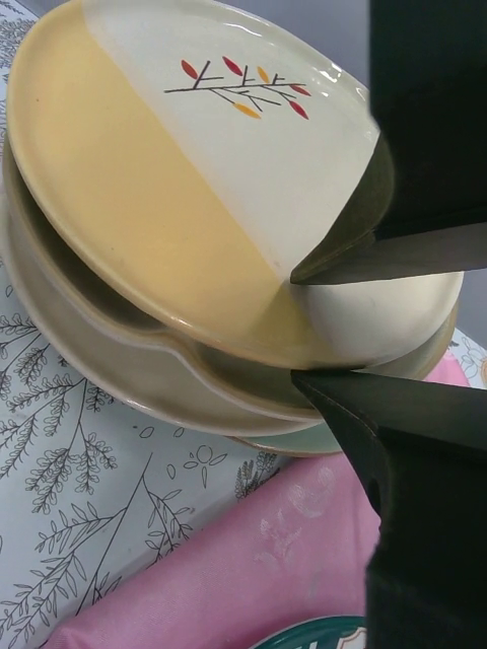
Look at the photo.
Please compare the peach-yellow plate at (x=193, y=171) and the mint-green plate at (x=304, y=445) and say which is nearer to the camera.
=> The peach-yellow plate.
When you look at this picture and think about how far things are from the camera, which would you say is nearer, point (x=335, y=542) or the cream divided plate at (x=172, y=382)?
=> The cream divided plate at (x=172, y=382).
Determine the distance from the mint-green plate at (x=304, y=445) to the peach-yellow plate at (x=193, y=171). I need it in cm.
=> 13.2 centimetres.
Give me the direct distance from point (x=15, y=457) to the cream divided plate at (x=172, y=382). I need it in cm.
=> 7.0 centimetres.
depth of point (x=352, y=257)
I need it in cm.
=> 8.7 centimetres.
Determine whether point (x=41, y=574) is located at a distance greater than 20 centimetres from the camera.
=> Nope.
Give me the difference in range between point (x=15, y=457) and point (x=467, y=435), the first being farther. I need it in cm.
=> 8.9 centimetres.
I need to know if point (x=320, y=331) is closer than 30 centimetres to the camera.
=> Yep.
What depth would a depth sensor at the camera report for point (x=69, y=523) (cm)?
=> 15.4 centimetres.
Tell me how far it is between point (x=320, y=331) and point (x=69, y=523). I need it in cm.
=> 12.2 centimetres.
